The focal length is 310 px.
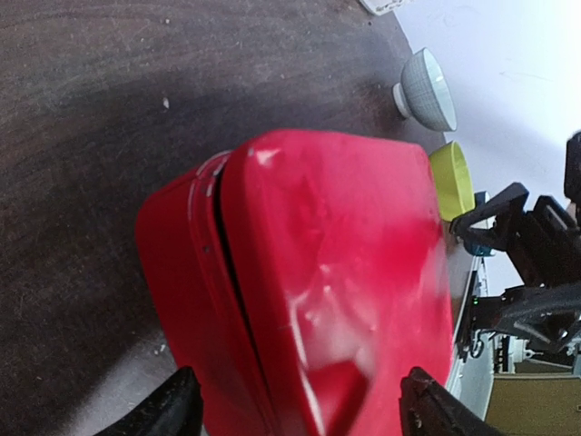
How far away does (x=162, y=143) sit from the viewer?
12.7 cm

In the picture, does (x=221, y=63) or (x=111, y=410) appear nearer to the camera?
(x=111, y=410)

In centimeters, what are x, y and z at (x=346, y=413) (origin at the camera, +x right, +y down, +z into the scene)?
(1.5, 6.0, 8.5)

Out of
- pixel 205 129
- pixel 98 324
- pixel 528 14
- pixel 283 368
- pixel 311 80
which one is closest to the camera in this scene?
pixel 283 368

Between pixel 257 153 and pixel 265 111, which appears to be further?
pixel 265 111

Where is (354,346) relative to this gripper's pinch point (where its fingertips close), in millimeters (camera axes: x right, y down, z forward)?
(17, -14, 0)

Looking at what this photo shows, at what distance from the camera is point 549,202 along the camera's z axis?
0.197 m

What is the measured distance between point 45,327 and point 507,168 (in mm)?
707

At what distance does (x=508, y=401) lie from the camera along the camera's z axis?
2010mm

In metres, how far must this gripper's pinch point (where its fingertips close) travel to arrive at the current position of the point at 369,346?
0.027

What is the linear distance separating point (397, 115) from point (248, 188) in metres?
0.325

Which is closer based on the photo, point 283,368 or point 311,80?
point 283,368

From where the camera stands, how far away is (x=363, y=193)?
4.49 inches

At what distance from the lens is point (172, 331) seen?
105mm

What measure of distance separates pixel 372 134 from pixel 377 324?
21.9 centimetres

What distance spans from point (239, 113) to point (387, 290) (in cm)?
12.2

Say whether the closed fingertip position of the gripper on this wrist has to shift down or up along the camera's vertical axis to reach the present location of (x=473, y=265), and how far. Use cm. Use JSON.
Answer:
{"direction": "down", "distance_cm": 2.9}

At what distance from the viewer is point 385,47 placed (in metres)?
0.363

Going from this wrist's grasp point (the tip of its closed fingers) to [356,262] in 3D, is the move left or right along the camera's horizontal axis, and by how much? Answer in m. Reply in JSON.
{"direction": "right", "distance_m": 0.019}

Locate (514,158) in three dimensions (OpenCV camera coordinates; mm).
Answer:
(442, -140, 509)

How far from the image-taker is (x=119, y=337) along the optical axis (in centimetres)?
10.2

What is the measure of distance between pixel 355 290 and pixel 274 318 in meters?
0.035

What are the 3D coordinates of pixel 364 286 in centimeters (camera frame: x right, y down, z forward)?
(2.3, 2.1, 10.4)

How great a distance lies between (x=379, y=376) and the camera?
10.4 cm

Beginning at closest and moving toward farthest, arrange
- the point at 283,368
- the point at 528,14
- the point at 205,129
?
the point at 283,368 < the point at 205,129 < the point at 528,14

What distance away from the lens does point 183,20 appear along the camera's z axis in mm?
139

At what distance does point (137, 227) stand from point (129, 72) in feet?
0.244
